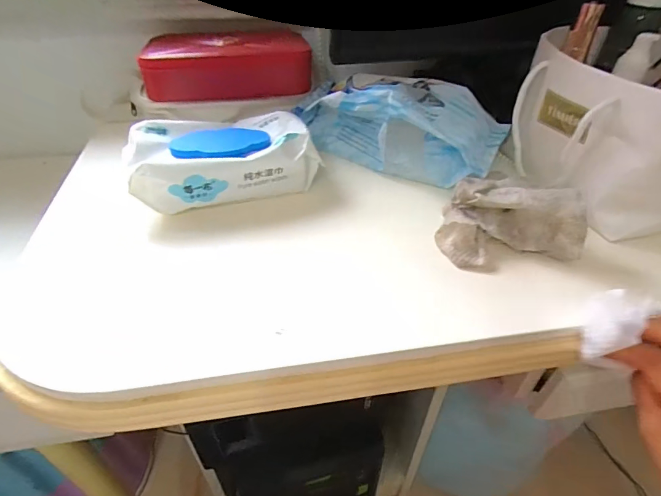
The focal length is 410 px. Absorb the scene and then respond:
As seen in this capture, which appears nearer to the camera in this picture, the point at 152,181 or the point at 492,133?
the point at 152,181

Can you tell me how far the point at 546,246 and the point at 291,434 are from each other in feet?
1.139

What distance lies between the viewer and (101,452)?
0.797 meters

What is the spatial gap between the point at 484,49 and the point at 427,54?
90mm

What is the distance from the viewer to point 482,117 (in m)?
0.438

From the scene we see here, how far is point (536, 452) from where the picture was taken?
31.12 inches

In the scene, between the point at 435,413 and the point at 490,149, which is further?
the point at 435,413

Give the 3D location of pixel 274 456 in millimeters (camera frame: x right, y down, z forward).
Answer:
(-67, 248, 483)

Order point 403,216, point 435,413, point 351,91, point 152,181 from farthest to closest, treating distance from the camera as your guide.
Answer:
1. point 435,413
2. point 351,91
3. point 403,216
4. point 152,181

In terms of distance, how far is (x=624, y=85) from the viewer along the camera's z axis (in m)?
0.327

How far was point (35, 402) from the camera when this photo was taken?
261 millimetres

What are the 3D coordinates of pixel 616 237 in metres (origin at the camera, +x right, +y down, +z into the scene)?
(0.265, -0.010, 0.376)

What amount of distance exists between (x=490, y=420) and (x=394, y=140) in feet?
1.918

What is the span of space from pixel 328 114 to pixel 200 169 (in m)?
0.198

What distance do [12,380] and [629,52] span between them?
0.593m

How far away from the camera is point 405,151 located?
42.9 centimetres

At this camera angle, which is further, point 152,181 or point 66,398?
point 152,181

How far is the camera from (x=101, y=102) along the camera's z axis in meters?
0.541

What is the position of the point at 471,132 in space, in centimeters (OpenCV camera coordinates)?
(14.5, -11.8, 41.8)

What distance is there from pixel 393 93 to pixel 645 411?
33.8 centimetres

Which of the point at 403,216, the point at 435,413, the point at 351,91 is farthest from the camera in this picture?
the point at 435,413

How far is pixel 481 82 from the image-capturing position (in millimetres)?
676

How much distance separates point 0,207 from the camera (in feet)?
2.123
